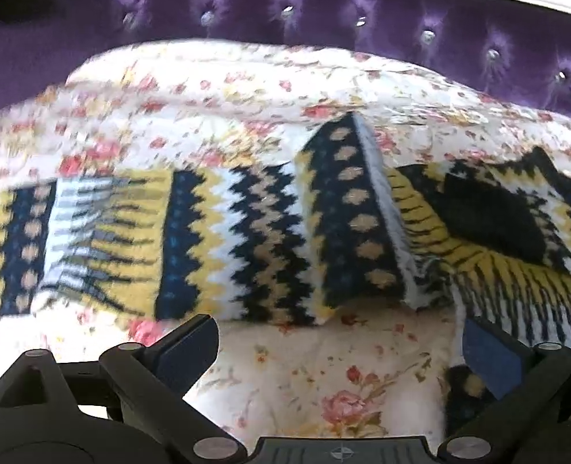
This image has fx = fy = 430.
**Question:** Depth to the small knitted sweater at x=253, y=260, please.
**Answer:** Depth: 0.225 m.

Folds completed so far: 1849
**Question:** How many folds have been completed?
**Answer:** 1849 folds

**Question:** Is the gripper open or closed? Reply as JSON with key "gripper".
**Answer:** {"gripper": "open"}

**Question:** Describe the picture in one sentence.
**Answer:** A patterned knitted garment in yellow, dark blue and white lies on floral bedding in front of a tufted headboard, with a black gripper at the bottom.

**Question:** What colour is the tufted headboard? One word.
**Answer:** Purple

